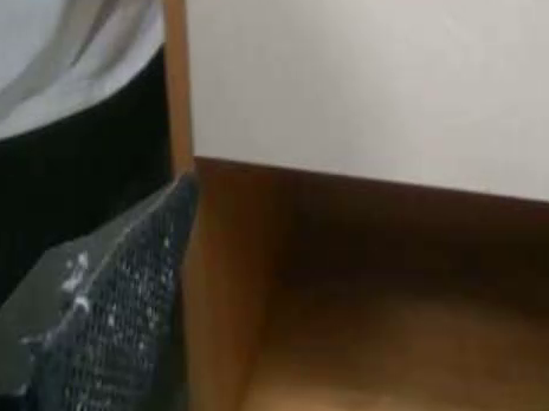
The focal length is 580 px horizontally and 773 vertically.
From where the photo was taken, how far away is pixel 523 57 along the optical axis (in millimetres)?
268

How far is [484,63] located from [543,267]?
39.0 cm

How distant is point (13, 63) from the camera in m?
0.285

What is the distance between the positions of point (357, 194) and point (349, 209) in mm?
17

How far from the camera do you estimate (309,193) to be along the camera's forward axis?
666 millimetres

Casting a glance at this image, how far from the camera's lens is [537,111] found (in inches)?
10.91

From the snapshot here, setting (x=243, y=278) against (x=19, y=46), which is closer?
(x=19, y=46)

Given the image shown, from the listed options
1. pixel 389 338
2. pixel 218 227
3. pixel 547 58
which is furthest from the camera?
pixel 389 338

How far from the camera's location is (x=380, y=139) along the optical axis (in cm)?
30.5

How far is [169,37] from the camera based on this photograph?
0.310 metres

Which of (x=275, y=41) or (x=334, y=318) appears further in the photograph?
(x=334, y=318)

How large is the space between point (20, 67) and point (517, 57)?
0.786ft

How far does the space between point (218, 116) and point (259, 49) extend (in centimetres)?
3.9

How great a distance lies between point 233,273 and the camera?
1.433 feet

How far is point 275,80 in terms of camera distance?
307 millimetres

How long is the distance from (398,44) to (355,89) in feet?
0.097

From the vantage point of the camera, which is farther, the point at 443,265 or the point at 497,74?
the point at 443,265

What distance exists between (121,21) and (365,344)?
30.5 centimetres

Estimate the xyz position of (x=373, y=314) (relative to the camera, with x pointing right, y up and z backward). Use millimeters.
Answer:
(99, -81, -565)

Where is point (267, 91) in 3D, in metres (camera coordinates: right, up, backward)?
(-0.002, 0.046, -0.310)

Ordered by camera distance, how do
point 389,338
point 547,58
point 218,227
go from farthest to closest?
1. point 389,338
2. point 218,227
3. point 547,58

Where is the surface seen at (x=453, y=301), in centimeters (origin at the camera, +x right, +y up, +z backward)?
(18.3, -7.5, -57.1)

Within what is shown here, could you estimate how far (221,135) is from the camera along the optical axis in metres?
0.327
